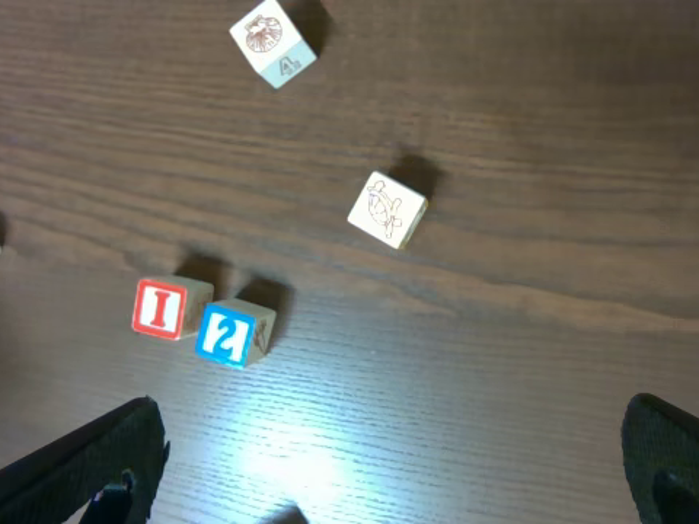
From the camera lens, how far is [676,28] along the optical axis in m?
0.230

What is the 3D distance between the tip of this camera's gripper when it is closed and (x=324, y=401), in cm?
19.2

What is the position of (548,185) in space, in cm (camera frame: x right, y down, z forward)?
(10.7, -4.1, 24.7)

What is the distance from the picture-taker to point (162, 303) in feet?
0.880

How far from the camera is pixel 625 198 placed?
0.780ft

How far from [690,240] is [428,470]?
0.617 feet

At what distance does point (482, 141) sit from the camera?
255 millimetres

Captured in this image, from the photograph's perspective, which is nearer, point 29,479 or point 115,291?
point 29,479

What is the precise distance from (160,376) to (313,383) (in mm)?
100

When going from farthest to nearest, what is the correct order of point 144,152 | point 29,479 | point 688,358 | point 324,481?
point 144,152 > point 324,481 > point 688,358 > point 29,479

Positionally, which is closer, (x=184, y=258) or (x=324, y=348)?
(x=324, y=348)

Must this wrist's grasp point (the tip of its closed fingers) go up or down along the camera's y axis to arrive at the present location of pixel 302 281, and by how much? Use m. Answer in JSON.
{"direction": "up", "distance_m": 0.023}

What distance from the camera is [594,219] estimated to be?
0.242 meters

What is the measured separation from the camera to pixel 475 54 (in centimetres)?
25.5

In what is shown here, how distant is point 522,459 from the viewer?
25.3 cm

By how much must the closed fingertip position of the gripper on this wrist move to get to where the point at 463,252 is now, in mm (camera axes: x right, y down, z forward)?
(56, -40, 164)

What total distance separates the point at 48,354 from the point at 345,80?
260mm

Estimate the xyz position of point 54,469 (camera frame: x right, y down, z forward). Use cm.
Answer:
(-4.0, 2.9, 6.8)

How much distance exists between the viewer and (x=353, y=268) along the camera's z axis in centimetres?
27.4

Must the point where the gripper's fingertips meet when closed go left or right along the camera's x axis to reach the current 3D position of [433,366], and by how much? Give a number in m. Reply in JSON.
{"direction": "right", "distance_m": 0.040}

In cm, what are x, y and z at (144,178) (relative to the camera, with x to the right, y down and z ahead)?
(-12.7, -5.2, 30.4)

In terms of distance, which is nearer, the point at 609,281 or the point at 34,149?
the point at 609,281

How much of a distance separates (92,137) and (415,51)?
211 millimetres

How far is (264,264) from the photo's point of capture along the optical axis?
0.939ft

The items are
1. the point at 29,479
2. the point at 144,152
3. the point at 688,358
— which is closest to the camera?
the point at 29,479

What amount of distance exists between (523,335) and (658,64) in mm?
159

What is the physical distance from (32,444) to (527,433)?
0.317 m
